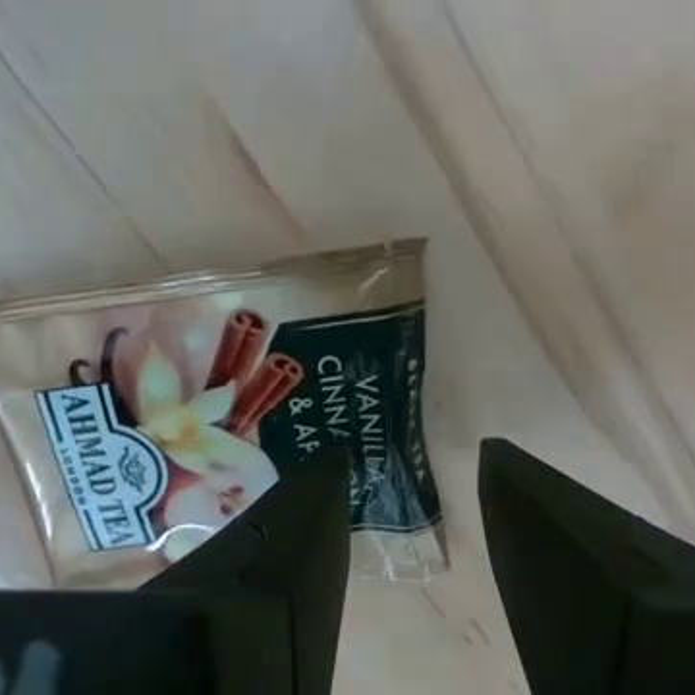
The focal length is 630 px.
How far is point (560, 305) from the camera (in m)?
0.11
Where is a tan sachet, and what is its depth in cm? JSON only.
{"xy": [174, 385], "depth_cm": 10.8}
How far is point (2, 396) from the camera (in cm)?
10.8
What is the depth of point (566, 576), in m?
0.07
